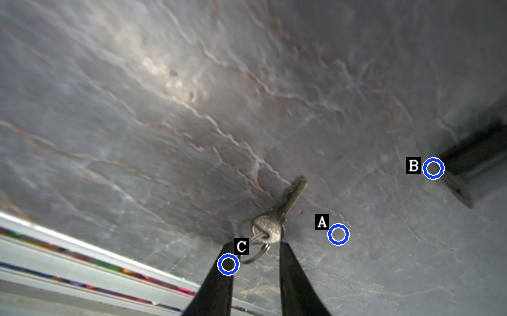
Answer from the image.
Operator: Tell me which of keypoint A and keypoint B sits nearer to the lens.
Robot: Keypoint B
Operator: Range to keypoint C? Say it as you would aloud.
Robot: Eight centimetres
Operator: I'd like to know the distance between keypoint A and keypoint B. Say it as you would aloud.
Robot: Five centimetres
